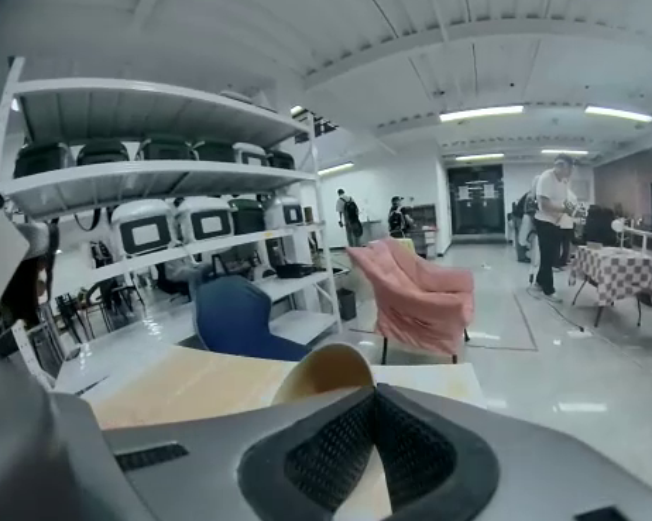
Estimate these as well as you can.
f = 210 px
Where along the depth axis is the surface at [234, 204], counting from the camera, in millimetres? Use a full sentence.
The surface at [234, 204] has a depth from the camera of 1409 mm.
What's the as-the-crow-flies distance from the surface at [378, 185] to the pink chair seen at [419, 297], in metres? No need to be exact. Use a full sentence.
Going straight from the surface at [378, 185] to the pink chair seen at [419, 297] covers 4.55 m.
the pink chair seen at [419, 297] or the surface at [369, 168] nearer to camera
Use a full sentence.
Out of the pink chair seen at [419, 297] and the surface at [369, 168], closest to the camera is the pink chair seen at [419, 297].
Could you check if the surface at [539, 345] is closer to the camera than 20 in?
no
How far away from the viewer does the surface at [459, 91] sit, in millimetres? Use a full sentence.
The range from the camera to the surface at [459, 91] is 2176 mm.
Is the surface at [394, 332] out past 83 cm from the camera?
yes
